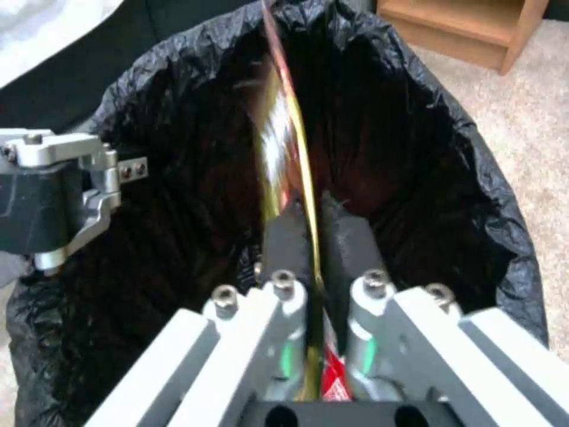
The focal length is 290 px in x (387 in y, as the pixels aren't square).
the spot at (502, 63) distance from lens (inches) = 30
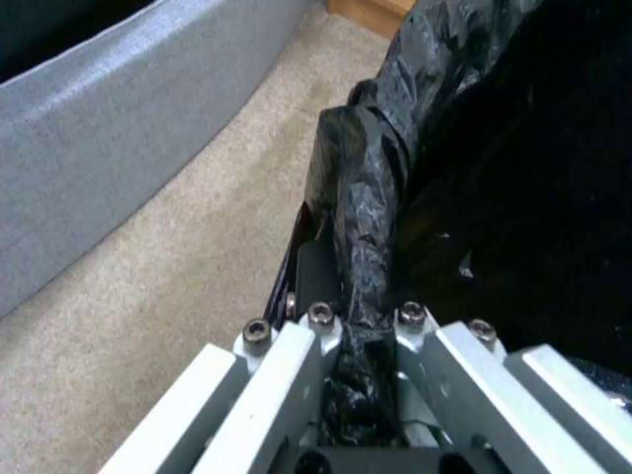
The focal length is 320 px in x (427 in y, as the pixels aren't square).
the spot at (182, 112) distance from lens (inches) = 19
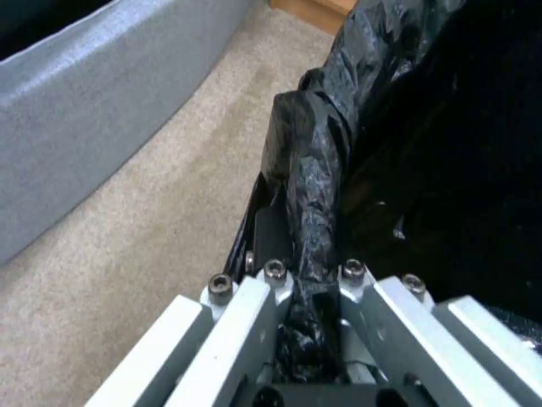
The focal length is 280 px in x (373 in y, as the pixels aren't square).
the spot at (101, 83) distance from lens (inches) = 16
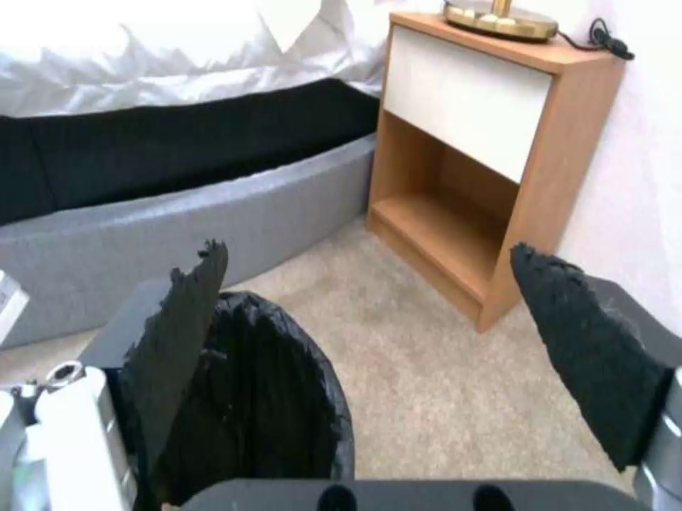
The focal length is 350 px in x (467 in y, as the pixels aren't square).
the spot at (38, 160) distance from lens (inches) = 21
